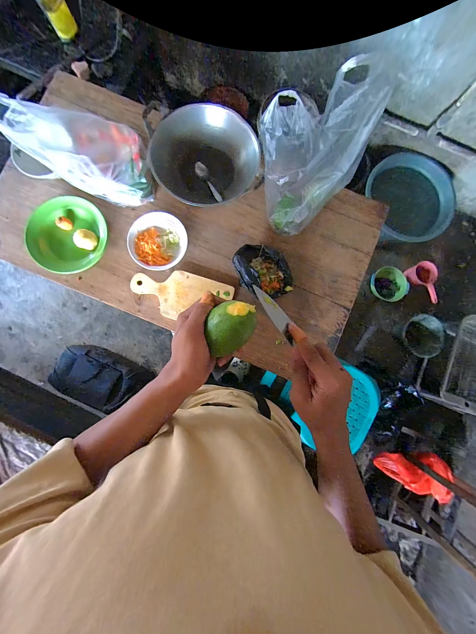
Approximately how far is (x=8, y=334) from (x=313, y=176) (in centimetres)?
179.2

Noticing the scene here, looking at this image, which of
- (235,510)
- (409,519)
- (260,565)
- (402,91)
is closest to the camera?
(260,565)

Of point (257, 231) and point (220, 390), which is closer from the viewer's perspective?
point (220, 390)

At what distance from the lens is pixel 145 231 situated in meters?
0.66

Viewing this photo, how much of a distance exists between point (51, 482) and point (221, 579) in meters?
0.23

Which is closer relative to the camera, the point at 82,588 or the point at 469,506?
the point at 82,588

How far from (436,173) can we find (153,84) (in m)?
1.57

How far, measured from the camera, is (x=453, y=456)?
141.8cm

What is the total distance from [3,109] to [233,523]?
0.82 meters

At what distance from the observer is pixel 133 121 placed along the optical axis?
2.419ft

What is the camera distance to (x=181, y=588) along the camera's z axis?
0.445 feet

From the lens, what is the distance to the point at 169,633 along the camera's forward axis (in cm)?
11.7

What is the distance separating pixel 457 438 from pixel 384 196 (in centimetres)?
152.2

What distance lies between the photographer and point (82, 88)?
2.280 feet

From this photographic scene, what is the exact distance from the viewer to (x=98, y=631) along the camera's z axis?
0.12 metres

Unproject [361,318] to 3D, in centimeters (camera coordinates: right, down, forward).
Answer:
(76.7, 0.8, 148.0)

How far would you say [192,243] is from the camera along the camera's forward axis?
0.69 metres

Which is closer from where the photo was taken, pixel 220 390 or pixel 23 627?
pixel 23 627

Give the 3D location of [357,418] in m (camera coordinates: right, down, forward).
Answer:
(0.401, 0.342, 0.801)

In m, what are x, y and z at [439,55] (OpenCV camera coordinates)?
(0.802, -1.041, 0.946)

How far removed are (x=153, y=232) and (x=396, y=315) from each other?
1.41m

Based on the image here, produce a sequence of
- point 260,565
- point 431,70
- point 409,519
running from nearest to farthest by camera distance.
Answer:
point 260,565
point 431,70
point 409,519

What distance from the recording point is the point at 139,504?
0.18 metres
